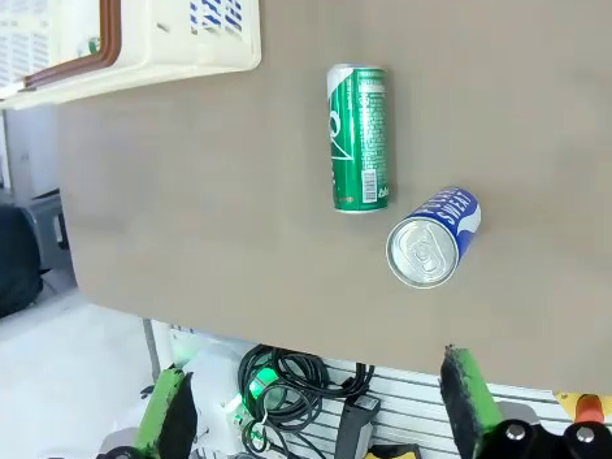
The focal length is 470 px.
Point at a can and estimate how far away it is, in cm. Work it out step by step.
Position in the image: (355, 85)
Endpoints: (355, 65), (361, 213)
Size in pixels = √((361 - 355)² + (213 - 65)²) = 148 px
Real size ≈ 12.8 cm
Distance = focal length × real size / size in pixels = 470 × 12.8 / 148 = 40.6 cm
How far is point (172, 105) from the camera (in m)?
0.480
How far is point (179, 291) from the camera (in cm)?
52.8
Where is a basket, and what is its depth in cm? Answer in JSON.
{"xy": [60, 12], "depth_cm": 49.8}
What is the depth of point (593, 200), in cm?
37.7
